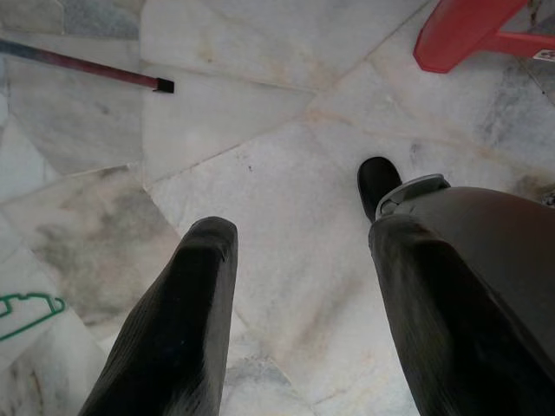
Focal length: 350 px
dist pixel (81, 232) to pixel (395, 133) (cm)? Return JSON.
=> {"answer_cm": 63.9}
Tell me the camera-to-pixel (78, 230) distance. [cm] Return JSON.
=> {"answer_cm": 71.9}
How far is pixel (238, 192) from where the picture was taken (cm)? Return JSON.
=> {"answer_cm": 64.9}
